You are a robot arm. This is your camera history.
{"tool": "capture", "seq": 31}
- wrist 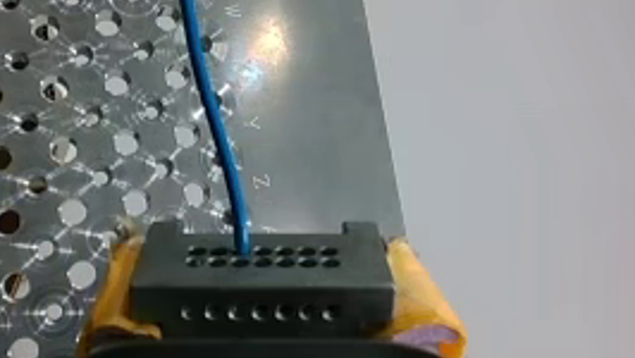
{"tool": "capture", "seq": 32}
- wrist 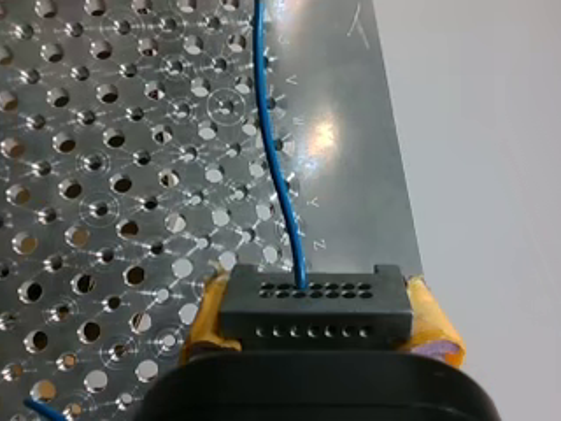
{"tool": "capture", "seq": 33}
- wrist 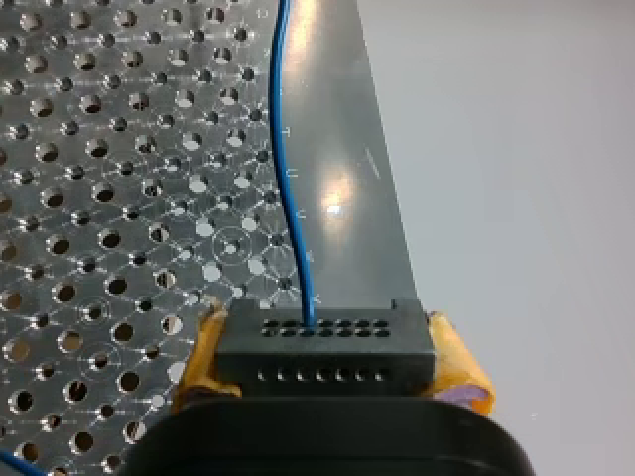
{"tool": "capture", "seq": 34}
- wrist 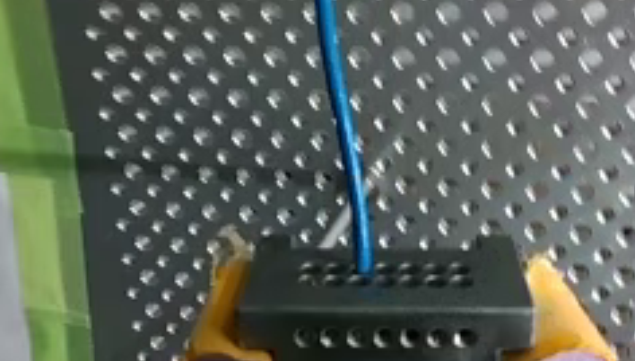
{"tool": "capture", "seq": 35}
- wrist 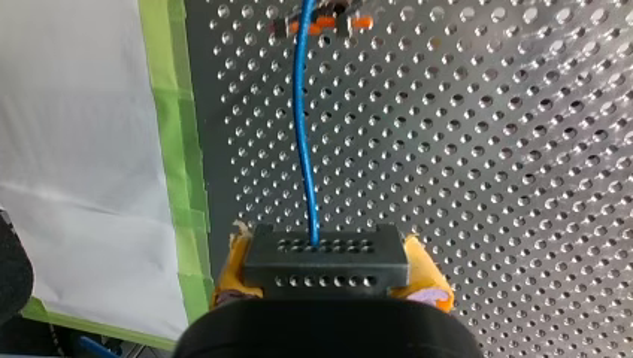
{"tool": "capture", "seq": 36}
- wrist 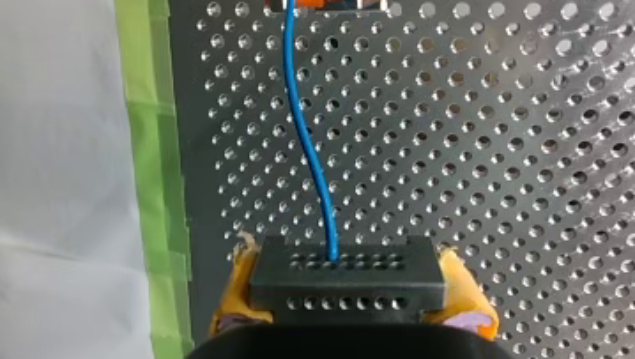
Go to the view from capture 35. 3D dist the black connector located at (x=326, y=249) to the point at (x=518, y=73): 265 millimetres.
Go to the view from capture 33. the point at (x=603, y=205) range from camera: 323 millimetres.
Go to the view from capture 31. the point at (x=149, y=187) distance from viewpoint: 229 millimetres.
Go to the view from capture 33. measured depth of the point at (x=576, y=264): 311 millimetres.
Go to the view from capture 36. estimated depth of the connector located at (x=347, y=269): 111 millimetres.
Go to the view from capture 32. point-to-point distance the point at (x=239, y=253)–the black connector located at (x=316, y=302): 133 millimetres.
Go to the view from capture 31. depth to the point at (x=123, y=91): 230 millimetres.
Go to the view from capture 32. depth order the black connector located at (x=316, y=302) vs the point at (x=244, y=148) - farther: The point at (x=244, y=148).
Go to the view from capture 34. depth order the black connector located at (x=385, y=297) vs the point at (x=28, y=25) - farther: The point at (x=28, y=25).
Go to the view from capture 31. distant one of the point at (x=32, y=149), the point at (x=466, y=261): The point at (x=466, y=261).
